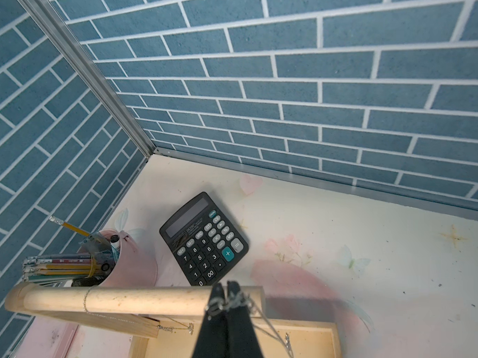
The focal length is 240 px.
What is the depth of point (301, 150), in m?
0.452
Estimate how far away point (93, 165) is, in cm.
59.4
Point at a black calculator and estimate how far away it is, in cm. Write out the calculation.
Location: (206, 243)
Endpoints: (178, 210), (226, 273)
Size in the image = √((226 - 178)² + (273 - 210)²) = 79 px
Actual size ≈ 14.6 cm
Depth = focal length × actual size / size in the image = 240 × 14.6 / 79 = 44.4 cm
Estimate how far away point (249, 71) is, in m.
0.366
